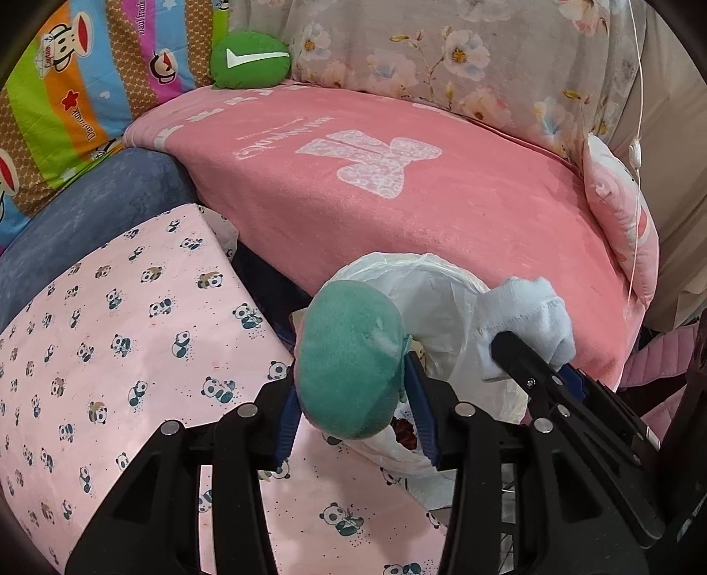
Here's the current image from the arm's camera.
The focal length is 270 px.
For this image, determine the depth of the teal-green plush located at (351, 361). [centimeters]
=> 9.5
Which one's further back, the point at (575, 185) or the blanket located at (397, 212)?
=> point at (575, 185)
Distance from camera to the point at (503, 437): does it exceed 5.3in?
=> no
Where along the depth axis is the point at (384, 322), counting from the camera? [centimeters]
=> 10.6
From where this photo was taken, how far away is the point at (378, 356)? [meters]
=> 0.098
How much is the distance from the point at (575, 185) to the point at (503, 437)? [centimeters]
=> 84.4
